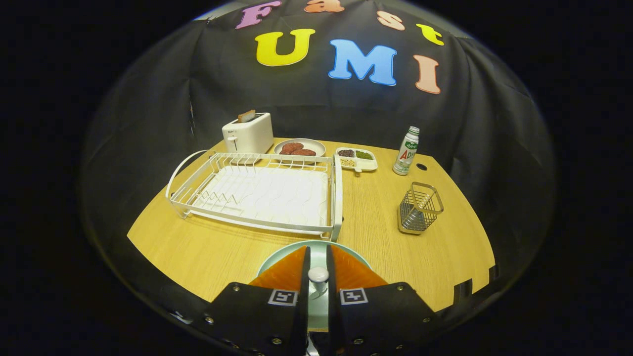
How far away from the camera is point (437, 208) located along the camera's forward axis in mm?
361

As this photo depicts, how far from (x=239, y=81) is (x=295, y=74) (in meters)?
0.308

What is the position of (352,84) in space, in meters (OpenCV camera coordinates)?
(0.163, -0.574, 0.655)

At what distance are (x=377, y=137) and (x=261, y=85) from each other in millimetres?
699

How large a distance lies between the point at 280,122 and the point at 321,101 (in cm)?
24.7

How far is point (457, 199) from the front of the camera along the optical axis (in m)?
0.425

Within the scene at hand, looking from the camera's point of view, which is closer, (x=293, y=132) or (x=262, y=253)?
(x=262, y=253)

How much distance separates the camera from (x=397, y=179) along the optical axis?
0.509 m

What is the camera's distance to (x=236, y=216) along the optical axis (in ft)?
0.904

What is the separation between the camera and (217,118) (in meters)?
0.717

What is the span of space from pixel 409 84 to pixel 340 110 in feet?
1.455

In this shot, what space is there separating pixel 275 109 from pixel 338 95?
330 mm

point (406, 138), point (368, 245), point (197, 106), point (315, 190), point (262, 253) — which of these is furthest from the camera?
point (197, 106)

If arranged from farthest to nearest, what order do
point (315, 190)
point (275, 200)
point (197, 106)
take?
1. point (197, 106)
2. point (315, 190)
3. point (275, 200)

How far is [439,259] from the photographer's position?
24.8cm

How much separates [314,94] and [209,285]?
90.2 cm

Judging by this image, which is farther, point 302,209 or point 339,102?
point 339,102

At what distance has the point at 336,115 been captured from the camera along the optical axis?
2.504 ft

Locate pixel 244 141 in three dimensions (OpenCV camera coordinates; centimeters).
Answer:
(-24.1, -15.7, 45.7)

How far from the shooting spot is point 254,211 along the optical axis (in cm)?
34.9

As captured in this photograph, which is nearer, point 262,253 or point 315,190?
point 262,253

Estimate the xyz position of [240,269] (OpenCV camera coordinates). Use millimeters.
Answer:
(-144, 175, 228)

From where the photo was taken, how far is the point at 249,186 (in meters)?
0.422
